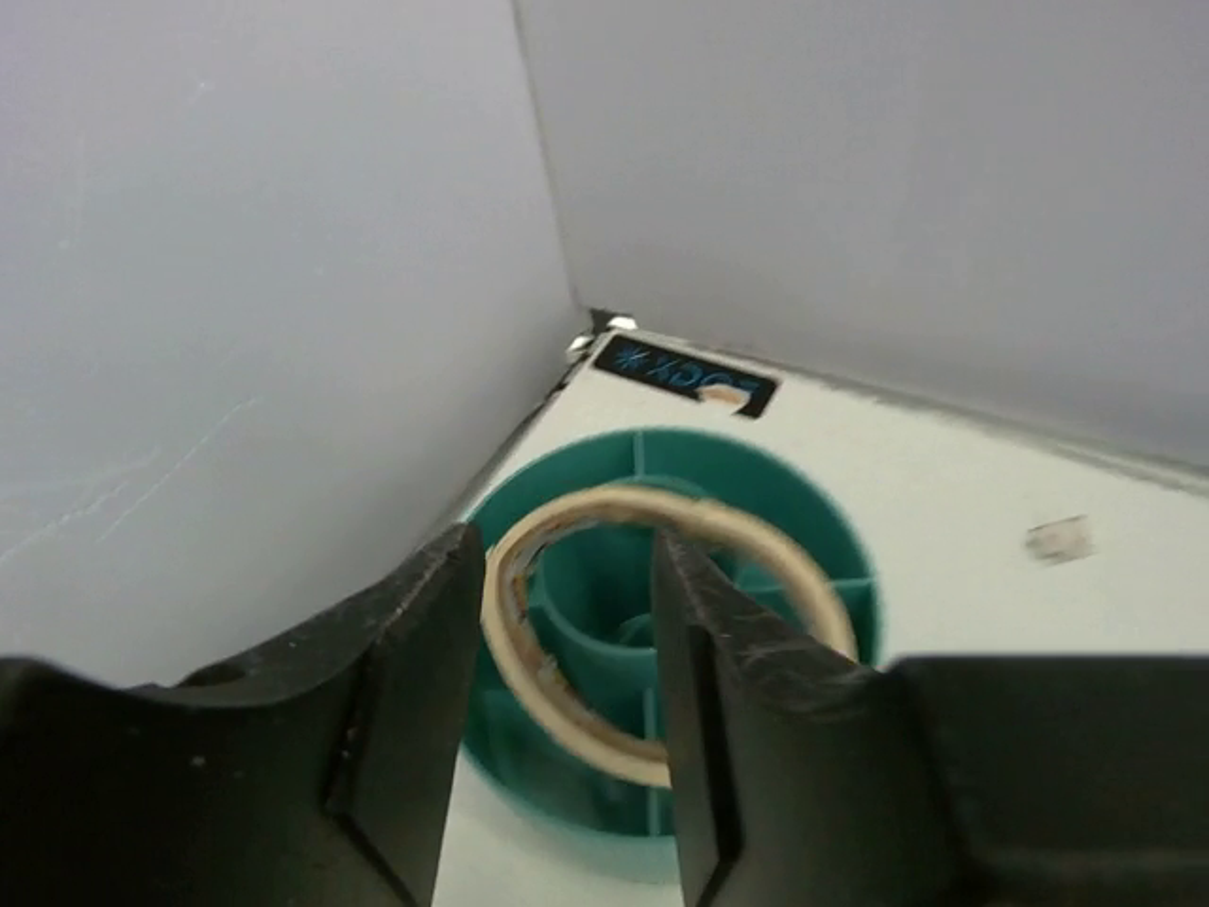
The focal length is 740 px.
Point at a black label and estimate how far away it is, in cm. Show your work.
Pixel: (699, 378)
Opposite edges: (601, 350), (767, 400)
Size in pixels = √((767 - 601)² + (400 - 350)²) = 173 px
True size ≈ 10.8 cm
Distance from the camera = focal length × true size / size in pixels = 740 × 10.8 / 173 = 46.2 cm
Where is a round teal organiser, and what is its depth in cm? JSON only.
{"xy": [590, 590], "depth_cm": 26.0}
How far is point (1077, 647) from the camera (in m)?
0.305
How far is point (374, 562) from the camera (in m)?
0.415
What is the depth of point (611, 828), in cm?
26.6
